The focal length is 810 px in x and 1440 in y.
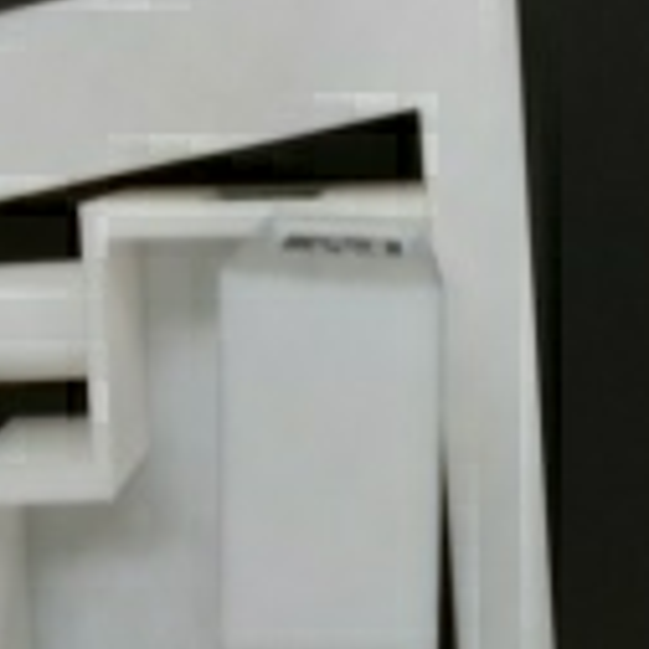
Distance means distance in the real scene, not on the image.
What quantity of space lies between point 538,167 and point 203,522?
9.5 centimetres

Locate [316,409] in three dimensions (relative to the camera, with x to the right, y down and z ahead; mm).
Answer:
(-1, 6, 110)

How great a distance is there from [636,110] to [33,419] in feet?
0.495

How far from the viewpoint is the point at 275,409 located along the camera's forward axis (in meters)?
0.110

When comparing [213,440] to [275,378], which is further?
[213,440]

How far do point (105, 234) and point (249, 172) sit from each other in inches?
1.36

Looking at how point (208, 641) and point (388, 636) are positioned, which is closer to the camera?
point (388, 636)

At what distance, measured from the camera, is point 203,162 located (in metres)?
0.191

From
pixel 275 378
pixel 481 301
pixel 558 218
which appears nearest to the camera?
pixel 275 378

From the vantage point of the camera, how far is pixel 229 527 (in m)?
0.113

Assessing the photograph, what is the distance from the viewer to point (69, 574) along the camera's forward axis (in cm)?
20.6

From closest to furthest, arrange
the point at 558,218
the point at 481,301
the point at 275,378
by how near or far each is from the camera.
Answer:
the point at 275,378 < the point at 481,301 < the point at 558,218

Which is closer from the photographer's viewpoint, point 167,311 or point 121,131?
point 121,131

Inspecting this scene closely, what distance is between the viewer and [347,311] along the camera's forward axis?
0.108 meters

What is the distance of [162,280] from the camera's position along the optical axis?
0.653 ft

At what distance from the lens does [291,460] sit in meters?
0.111

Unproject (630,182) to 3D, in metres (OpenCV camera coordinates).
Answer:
(0.073, -0.019, 0.188)

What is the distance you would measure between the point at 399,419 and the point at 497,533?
7.0cm

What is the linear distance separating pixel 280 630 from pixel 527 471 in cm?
7.5

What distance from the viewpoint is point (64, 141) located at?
172 millimetres

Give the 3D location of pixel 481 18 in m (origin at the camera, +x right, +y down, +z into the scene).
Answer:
(0.032, -0.035, 0.163)

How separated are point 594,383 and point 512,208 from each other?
0.147 ft

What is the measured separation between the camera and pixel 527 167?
0.624 ft
